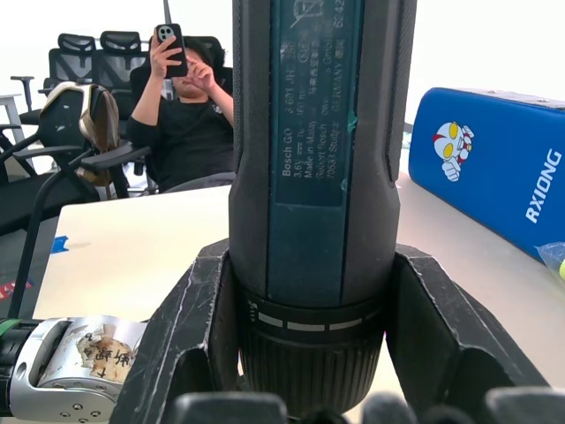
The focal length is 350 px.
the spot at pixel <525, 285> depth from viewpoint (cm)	42.0
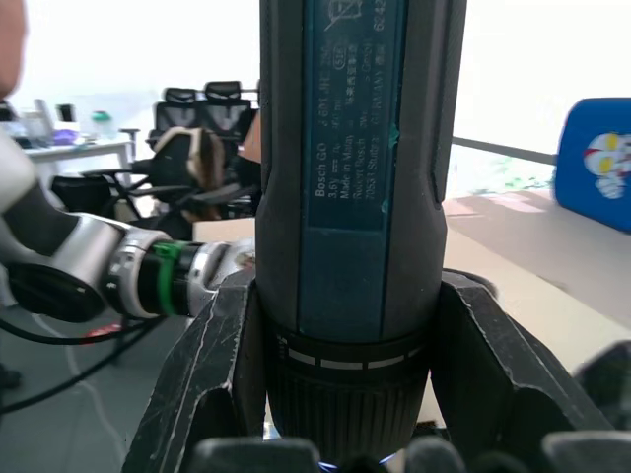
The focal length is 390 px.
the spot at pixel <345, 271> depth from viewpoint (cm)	6.7
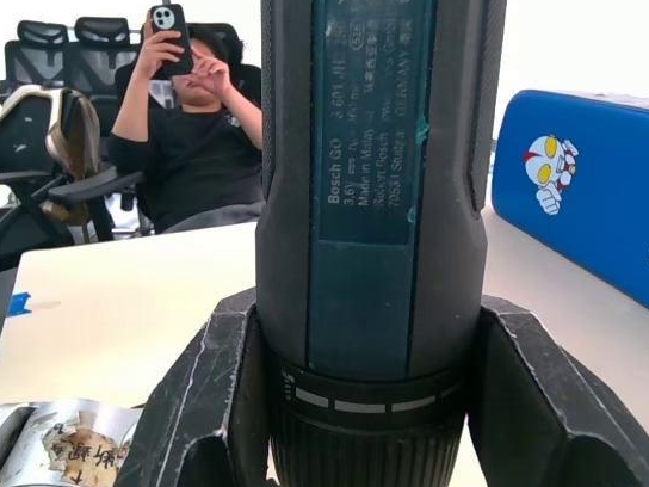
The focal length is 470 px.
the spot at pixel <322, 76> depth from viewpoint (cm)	6.2
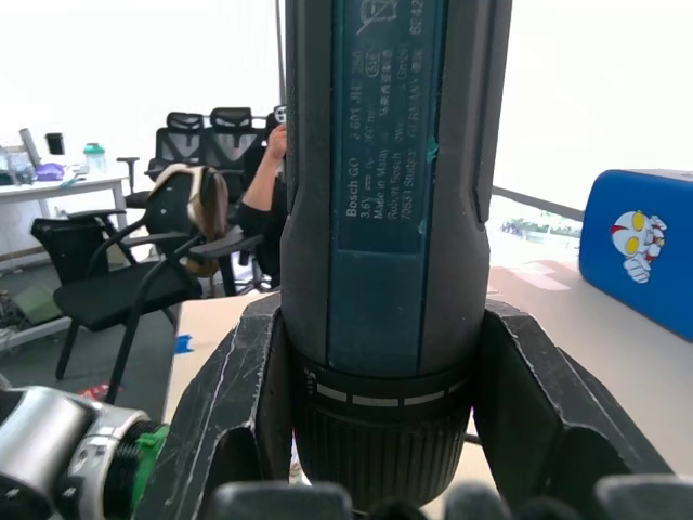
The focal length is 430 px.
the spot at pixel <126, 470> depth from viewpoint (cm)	22.5
